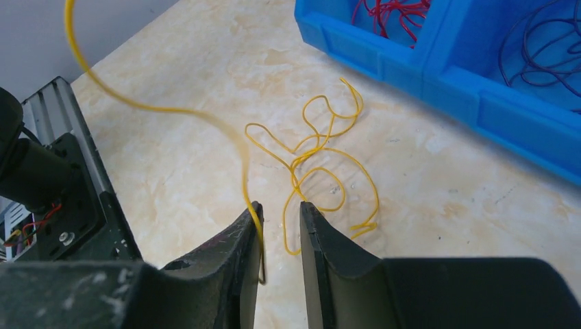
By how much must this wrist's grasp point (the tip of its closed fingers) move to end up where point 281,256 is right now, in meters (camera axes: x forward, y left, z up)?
(0.078, 0.003, -0.048)

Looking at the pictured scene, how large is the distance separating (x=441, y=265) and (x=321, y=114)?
10.32 inches

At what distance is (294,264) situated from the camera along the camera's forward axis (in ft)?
0.722

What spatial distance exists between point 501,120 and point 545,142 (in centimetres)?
2.6

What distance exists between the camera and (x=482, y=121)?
0.635 feet

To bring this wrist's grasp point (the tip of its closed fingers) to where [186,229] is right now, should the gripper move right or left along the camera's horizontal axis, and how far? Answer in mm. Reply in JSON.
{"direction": "left", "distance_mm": 91}

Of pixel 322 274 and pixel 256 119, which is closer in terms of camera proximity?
pixel 322 274

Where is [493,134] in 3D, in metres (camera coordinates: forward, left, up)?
(0.194, -0.134, 0.021)

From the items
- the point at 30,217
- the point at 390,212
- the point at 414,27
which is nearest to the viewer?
the point at 390,212

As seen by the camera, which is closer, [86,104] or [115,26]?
[86,104]

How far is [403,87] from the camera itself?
0.774 feet

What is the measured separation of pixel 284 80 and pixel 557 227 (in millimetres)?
265

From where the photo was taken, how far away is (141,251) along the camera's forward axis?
0.274 meters

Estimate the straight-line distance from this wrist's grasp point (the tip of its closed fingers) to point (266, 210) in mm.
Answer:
107

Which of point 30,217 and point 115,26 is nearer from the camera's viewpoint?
point 30,217

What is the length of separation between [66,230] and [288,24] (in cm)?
35.4

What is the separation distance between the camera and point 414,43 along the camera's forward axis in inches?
11.45

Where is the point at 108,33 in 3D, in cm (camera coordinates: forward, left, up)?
(55.2, 34.3, 25.0)

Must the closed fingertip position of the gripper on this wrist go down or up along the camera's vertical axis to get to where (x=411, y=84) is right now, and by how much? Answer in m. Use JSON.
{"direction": "up", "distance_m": 0.083}

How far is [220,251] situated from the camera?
0.085 meters

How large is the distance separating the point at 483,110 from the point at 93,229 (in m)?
0.356

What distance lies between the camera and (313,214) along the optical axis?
122 mm

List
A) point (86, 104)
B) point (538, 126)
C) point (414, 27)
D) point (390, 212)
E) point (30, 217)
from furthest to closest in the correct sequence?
point (86, 104), point (30, 217), point (414, 27), point (390, 212), point (538, 126)

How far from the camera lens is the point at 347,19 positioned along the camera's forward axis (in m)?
0.317

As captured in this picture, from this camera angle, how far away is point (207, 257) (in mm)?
80

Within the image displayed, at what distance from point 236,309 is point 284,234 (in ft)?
0.547

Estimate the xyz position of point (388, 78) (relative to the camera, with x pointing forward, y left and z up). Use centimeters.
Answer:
(24.3, -8.1, 7.2)
